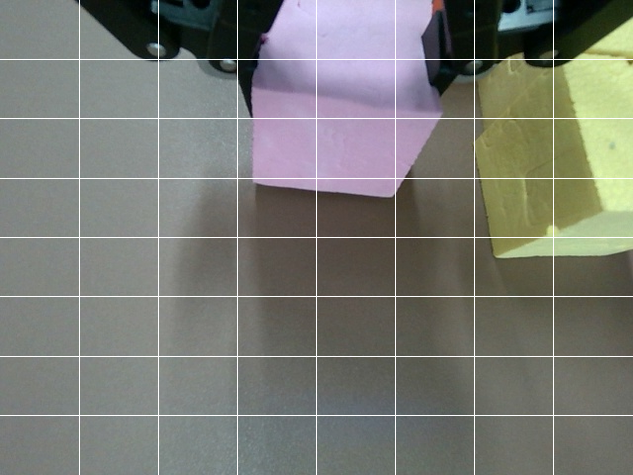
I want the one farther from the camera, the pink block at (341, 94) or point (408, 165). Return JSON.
{"answer": "point (408, 165)"}

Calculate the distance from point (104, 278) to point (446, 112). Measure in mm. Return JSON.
{"answer_mm": 178}

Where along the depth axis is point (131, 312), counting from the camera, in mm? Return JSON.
{"answer_mm": 154}

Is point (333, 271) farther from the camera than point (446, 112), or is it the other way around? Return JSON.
{"answer": "point (446, 112)"}

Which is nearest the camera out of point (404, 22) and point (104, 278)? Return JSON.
{"answer": "point (404, 22)"}

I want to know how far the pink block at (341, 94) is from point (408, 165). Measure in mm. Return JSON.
{"answer_mm": 44}

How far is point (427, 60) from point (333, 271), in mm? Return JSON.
{"answer_mm": 89}

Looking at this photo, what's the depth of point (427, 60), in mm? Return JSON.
{"answer_mm": 128}

